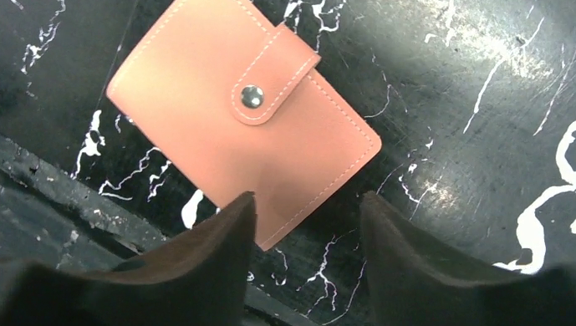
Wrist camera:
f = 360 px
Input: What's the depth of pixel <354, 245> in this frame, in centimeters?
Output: about 18.4 centimeters
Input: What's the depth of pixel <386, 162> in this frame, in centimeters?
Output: about 16.8 centimeters
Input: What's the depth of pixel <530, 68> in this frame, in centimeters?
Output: about 14.2 centimeters
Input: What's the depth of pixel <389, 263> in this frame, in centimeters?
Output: about 9.2 centimeters
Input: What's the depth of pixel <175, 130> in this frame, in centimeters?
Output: about 16.5 centimeters
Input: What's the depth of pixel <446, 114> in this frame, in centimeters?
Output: about 15.5 centimeters
